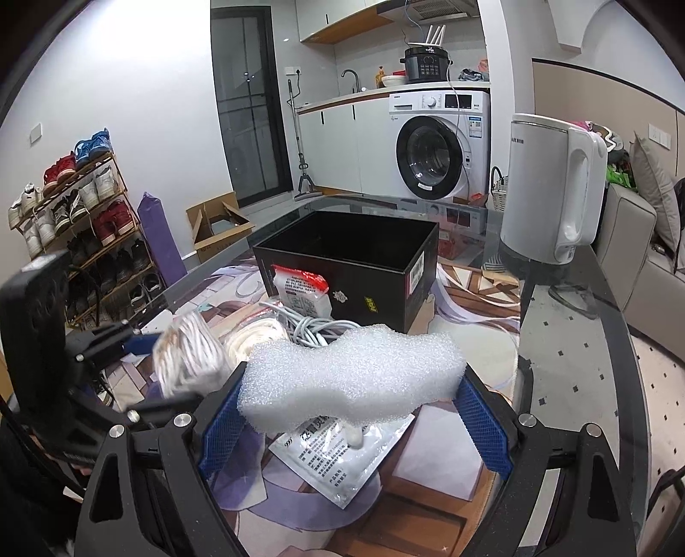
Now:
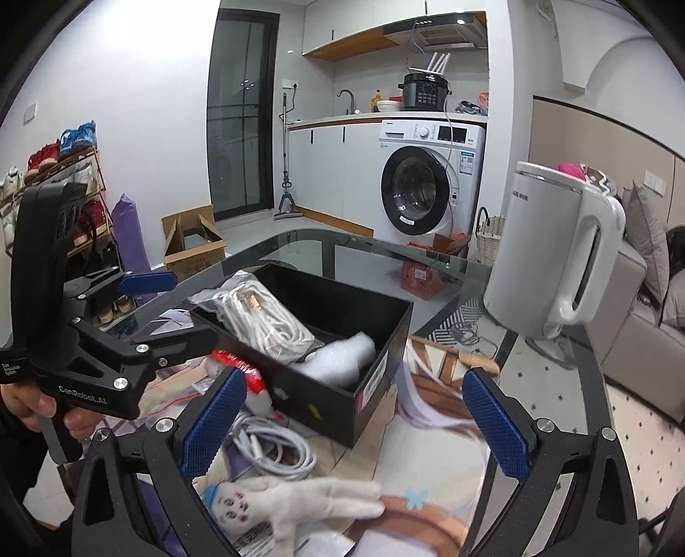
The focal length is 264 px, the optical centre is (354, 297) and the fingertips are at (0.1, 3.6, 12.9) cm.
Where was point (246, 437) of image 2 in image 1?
[312, 335]
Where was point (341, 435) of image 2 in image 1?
[394, 320]
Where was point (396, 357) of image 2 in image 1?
[430, 274]
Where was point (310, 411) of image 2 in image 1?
[366, 304]
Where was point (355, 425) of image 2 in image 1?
[406, 308]
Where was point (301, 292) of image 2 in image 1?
[343, 226]
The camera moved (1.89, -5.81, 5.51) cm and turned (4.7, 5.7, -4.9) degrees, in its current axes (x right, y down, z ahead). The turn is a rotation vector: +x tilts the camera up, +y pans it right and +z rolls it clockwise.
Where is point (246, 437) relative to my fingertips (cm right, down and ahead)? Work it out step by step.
In image 1: (312, 335)
Lens distortion: too large to triangulate
Depth ≈ 16.6 cm
Right of the camera ≈ -8.2 cm
Down from the camera ≈ 10.6 cm
Offset = (right, down, depth) − fingertips = (-8.2, 10.6, 16.6) − (0.1, 3.6, 12.9) = (-8.3, 7.0, 3.7) cm
Is that point where the fingertips would close? no
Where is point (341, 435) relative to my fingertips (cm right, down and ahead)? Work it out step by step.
In image 1: (394, 320)
Lens distortion: too large to triangulate
Depth ≈ 18.0 cm
Right of the camera ≈ -1.0 cm
Down from the camera ≈ 10.5 cm
Offset = (right, down, depth) − fingertips = (-1.0, 10.5, 18.0) − (0.1, 3.6, 12.9) = (-1.1, 6.9, 5.1) cm
Is that point where the fingertips would close? no
